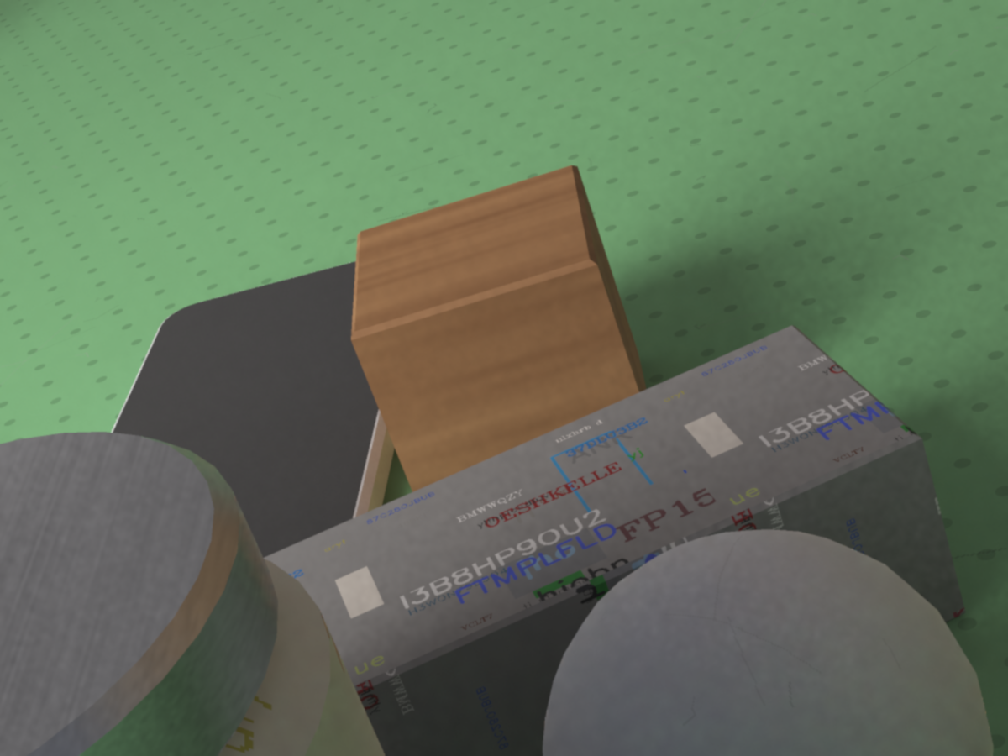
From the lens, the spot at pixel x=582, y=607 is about 28.1 cm away.
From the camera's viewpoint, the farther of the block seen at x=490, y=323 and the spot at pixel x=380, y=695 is the block seen at x=490, y=323.
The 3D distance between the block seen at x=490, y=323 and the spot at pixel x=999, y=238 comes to 12.0 cm.
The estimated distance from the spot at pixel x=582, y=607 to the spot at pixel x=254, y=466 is 13.6 cm.
